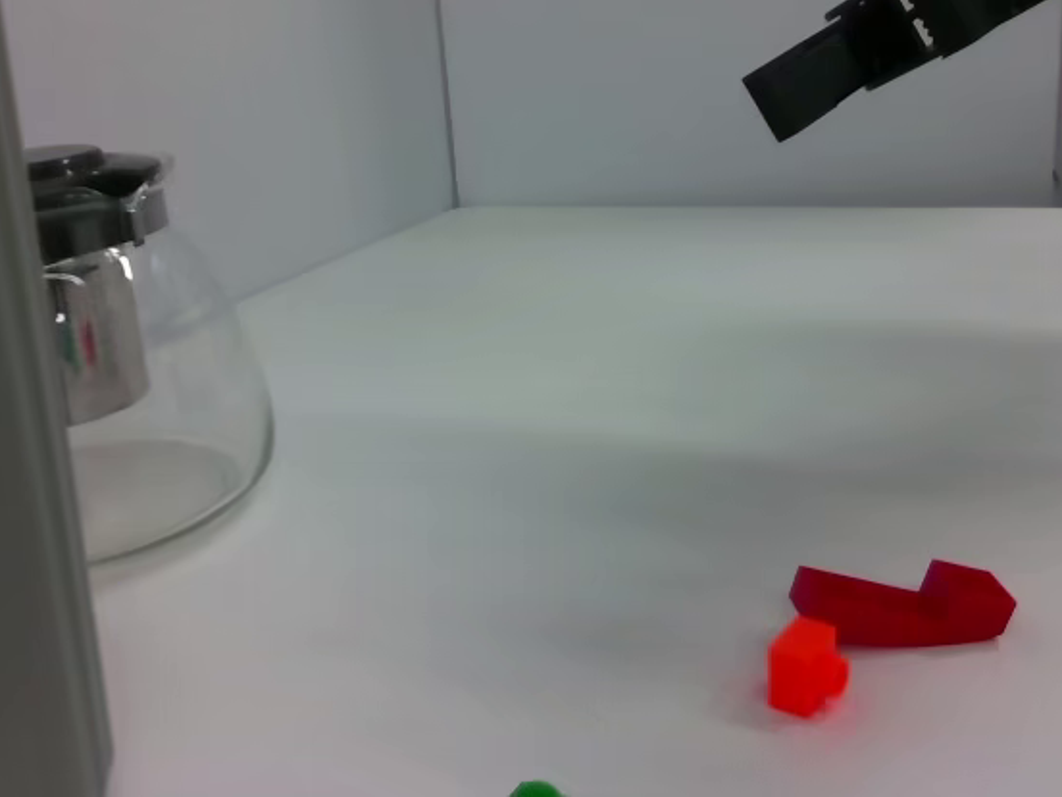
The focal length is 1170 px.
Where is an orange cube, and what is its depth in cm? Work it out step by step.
Pixel: (807, 665)
Edge pixels: (809, 618), (809, 717)
Size in the image = 717 - 618 = 99 px
True size ≈ 2.2 cm
Distance from the camera = focal length · true size / size in the image = 1170 · 2.2 / 99 = 26.0 cm
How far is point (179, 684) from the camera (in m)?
0.300
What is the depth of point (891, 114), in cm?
72.8
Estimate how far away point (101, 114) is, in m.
0.566
